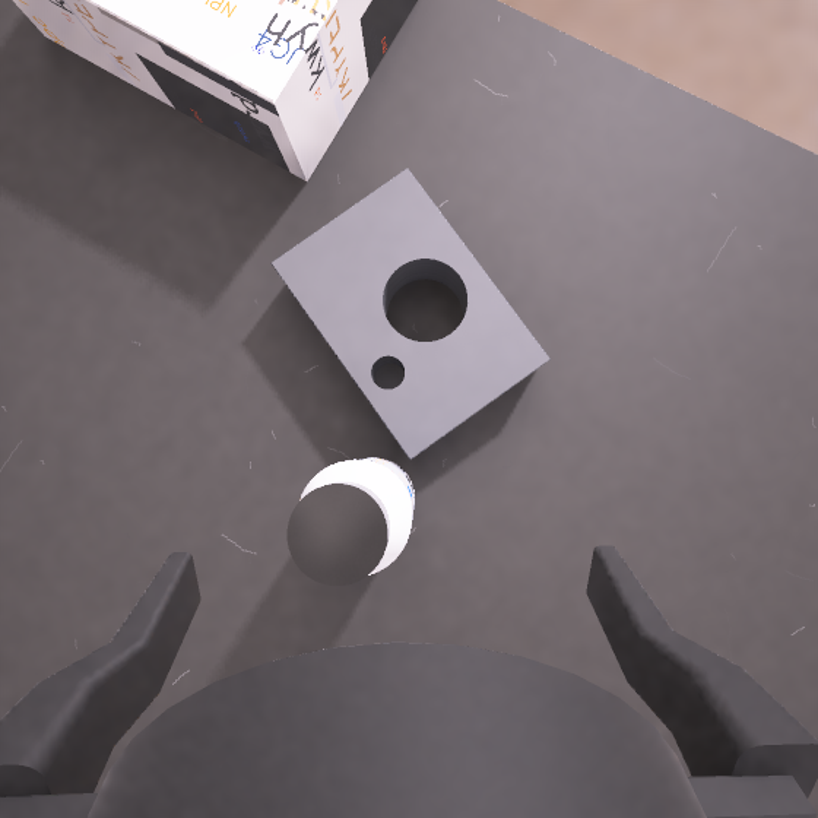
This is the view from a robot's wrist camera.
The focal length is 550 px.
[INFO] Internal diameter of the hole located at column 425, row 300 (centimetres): 4
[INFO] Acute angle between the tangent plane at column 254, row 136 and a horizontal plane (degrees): 90
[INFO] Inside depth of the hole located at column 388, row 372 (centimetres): 2
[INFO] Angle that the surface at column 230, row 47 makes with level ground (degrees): 0
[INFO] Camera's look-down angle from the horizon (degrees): 85
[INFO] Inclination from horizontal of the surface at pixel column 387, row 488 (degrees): 72
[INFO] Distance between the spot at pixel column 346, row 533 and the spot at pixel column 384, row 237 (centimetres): 16
